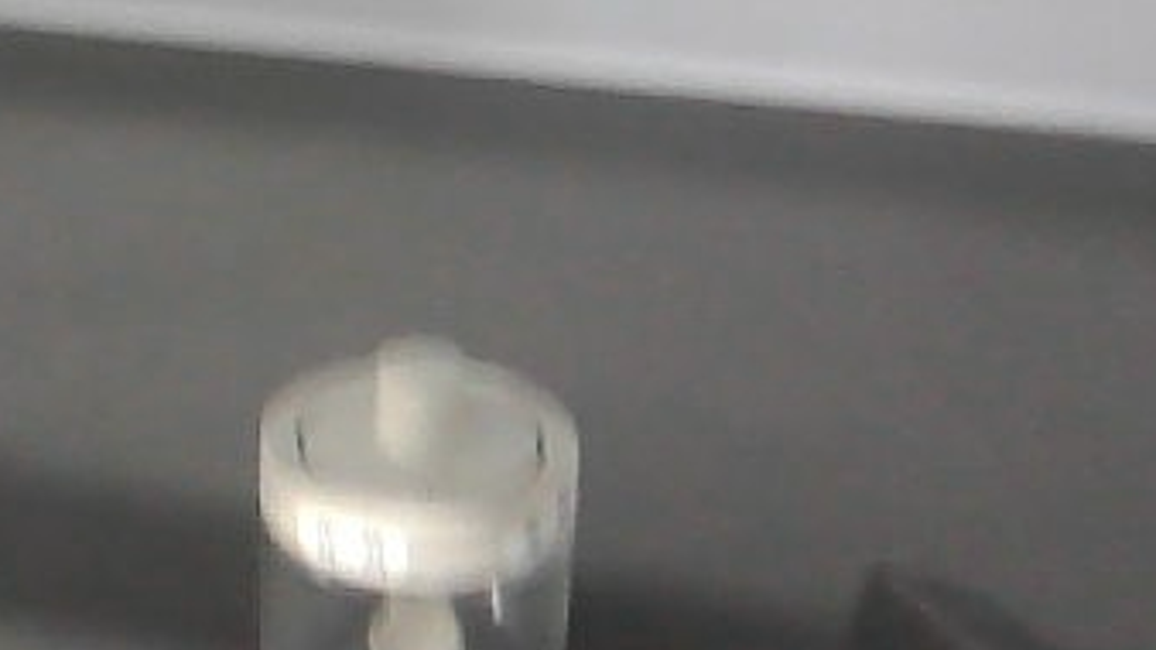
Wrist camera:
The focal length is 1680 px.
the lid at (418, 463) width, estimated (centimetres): 8
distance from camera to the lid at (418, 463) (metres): 0.41
